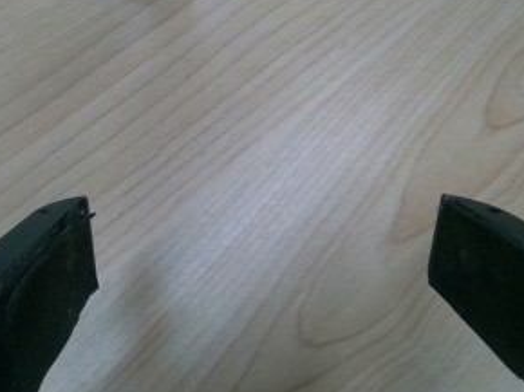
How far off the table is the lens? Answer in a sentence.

It's 12.2 cm up.

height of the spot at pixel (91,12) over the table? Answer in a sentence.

Its height is 0.0 cm.

